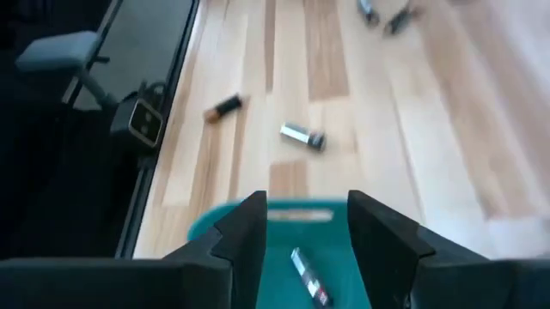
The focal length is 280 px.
What's the straight-line gap from fingertip to the silvery cylindrical battery located at x=314, y=138?
Answer:
approx. 17.7 cm
